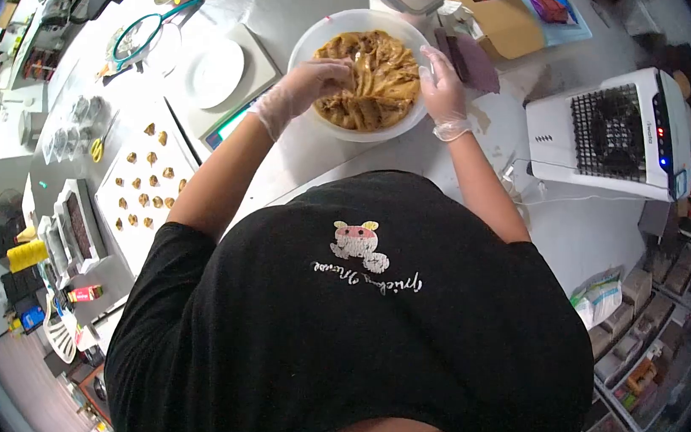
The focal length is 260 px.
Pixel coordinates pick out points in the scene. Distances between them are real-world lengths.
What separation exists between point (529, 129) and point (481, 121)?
308mm

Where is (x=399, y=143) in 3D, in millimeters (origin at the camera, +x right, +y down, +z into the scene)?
(249, -335, 1153)

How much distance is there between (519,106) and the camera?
1.178 metres

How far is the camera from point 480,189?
327 mm

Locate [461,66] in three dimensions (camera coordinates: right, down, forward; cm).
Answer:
(24.1, -30.8, 43.6)

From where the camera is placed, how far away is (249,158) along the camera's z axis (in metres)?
0.299

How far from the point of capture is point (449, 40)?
428 mm

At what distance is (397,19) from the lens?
34.9 centimetres

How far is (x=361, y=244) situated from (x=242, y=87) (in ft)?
1.341

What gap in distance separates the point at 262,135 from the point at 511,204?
0.359 meters

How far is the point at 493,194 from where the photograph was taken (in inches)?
12.77

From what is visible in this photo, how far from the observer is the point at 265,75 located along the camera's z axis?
0.420 meters

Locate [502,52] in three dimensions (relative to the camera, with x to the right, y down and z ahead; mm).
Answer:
(344, -356, 406)

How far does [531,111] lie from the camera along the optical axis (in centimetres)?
109.8

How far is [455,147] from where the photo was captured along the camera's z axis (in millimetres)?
347

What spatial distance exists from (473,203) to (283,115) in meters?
0.282

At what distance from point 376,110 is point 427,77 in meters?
0.115
